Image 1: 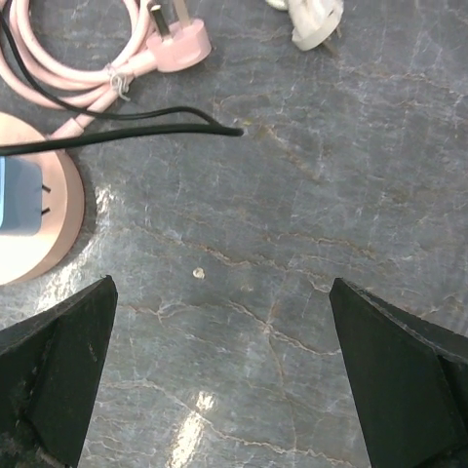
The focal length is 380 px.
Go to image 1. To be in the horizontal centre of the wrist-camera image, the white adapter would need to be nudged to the left.
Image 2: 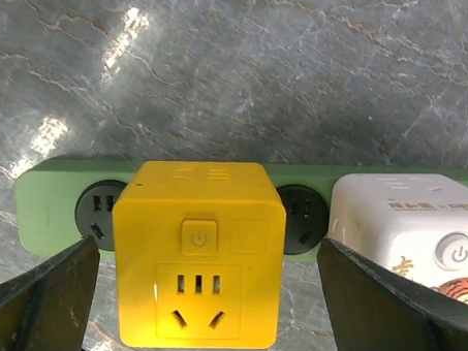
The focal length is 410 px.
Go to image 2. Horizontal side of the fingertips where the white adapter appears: right
